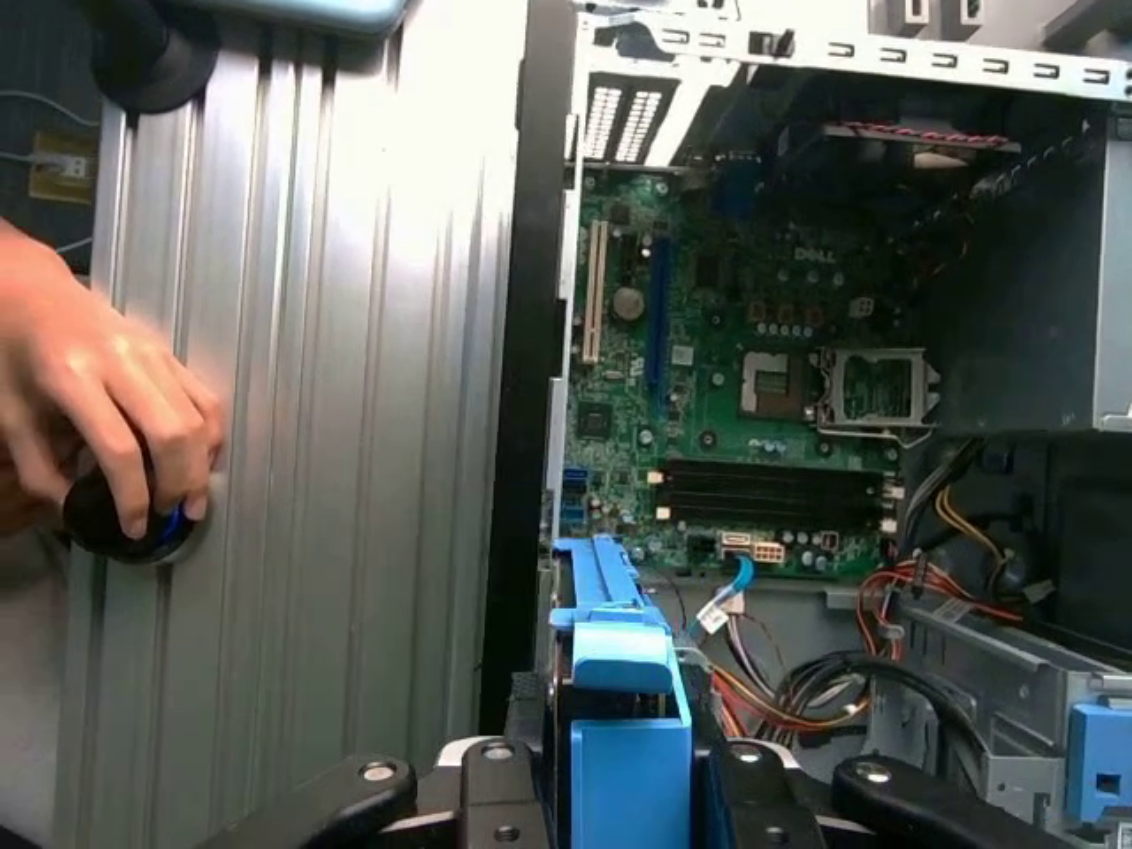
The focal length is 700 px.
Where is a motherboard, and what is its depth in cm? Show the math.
Pixel: (749, 381)
Opposite edges: (739, 551), (763, 209)
Span in the image = sqrt((763 - 739)**2 + (551 - 209)**2) = 343 px
Physical span ~ 21.5 cm
Distance = focal length * physical span / span in the image = 700 * 21.5 / 343 = 43.9 cm
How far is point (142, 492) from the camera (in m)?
0.367
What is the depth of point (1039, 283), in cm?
34.2
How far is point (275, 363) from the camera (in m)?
0.439
